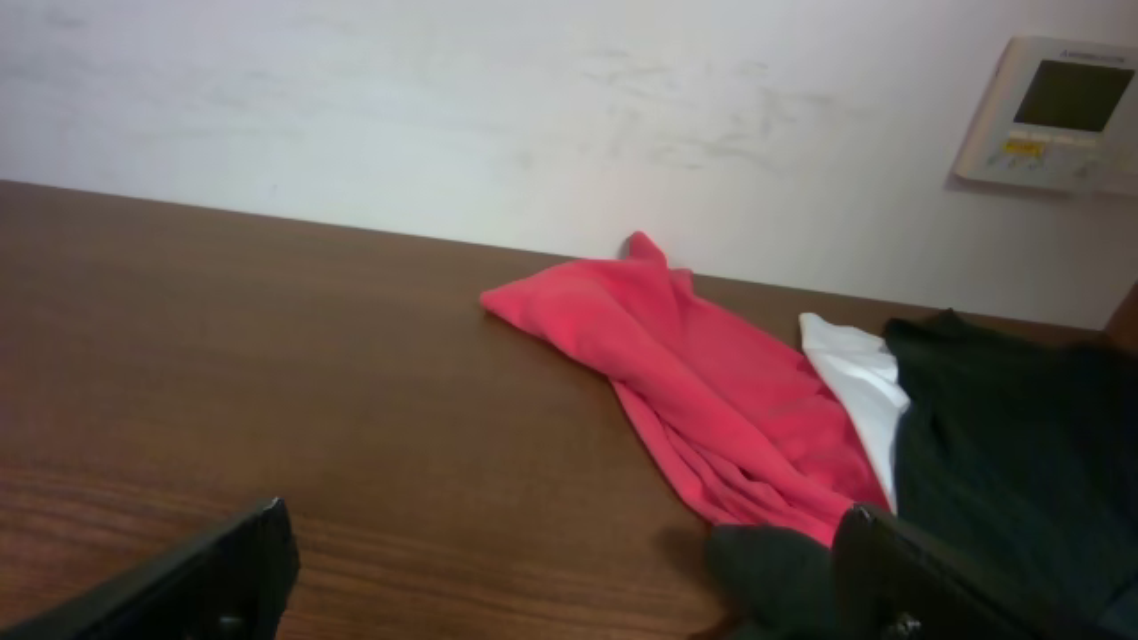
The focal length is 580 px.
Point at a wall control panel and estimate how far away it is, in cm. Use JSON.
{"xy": [1053, 109], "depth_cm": 52.7}
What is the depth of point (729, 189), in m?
0.599
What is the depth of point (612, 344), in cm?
43.2
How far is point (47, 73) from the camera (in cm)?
58.1
